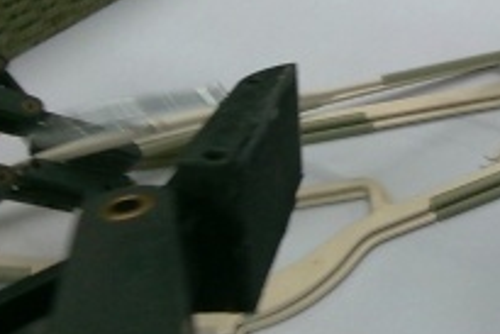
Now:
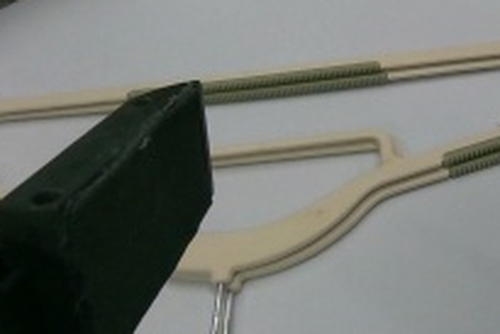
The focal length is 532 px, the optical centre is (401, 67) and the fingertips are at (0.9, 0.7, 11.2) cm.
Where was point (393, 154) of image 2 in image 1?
[383, 201]
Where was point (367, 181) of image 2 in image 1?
[359, 229]
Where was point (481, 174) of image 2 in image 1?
[466, 215]
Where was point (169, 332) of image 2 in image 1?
out of view
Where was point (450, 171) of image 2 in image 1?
[436, 215]
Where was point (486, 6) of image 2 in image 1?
[464, 51]
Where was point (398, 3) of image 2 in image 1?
[381, 52]
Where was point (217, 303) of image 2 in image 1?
out of view
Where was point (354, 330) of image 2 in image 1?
out of view
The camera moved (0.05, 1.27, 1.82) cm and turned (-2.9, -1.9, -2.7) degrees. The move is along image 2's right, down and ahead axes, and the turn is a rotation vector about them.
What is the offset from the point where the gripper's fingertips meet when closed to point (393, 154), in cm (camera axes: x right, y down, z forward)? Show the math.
In image 1: (383, 201)
Lens distortion: small
Without the rotation = (383, 201) rotated by (2.9, 1.9, 2.7) degrees = (395, 172)
Parallax in y = 172 − 154 = 18 px
Pixels from centre = 172 − 67 = 105 px
Depth = (focal length × move down − pixels from centre × move ahead) / parallax = (532 × 1.27 − 105 × 1.82) / 18 = (675.64 − 191.1) / 18 = 484.54 / 18 = 26.9 cm
Right of the camera = (x − centre x) × depth / focal length = (393 − 401) × 26.9 / 532 = -0.4 cm
Down from the camera = (y − centre y) × depth / focal length = (154 − 67) × 26.9 / 532 = 4.4 cm
Offset = (right, down, depth) − fingertips = (-0.4, 4.4, 26.9) − (0.9, 0.7, 11.2) = (-1.3, 3.7, 15.7) cm
Would the fingertips close on that exact spot? no
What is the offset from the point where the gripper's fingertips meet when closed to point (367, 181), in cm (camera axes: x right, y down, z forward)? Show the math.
In image 1: (359, 229)
Lens distortion: small
Without the rotation = (359, 229) rotated by (2.9, 1.9, 2.7) degrees = (370, 198)
Parallax in y = 198 − 181 = 17 px
Pixels from centre = 198 − 67 = 131 px
Depth = (focal length × move down − pixels from centre × move ahead) / parallax = (532 × 1.27 − 131 × 1.82) / 17 = (675.64 − 238.42) / 17 = 437.22 / 17 = 25.7 cm
Right of the camera = (x − centre x) × depth / focal length = (367 − 401) × 25.7 / 532 = -1.6 cm
Down from the camera = (y − centre y) × depth / focal length = (181 − 67) × 25.7 / 532 = 5.5 cm
Offset = (right, down, depth) − fingertips = (-1.6, 5.5, 25.7) − (0.9, 0.7, 11.2) = (-2.5, 4.8, 14.5) cm
Would the fingertips close on that exact spot? no
